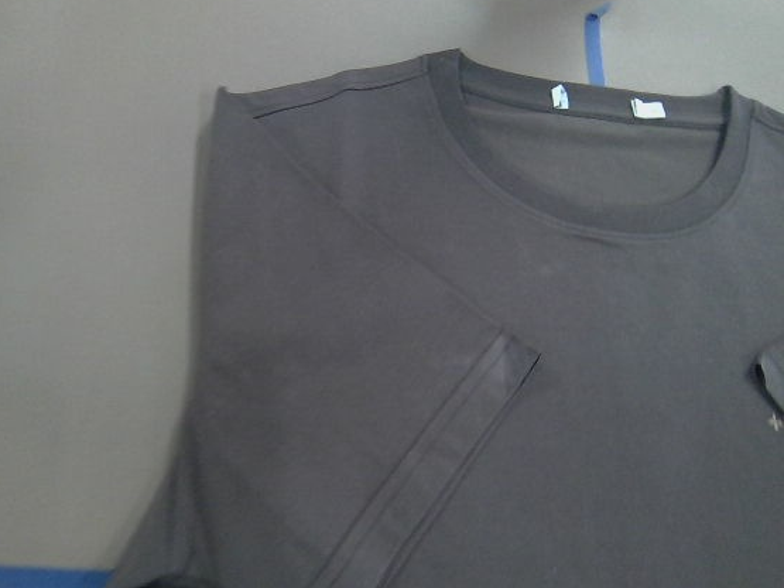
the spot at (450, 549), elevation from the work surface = 0mm
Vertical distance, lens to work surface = 293mm
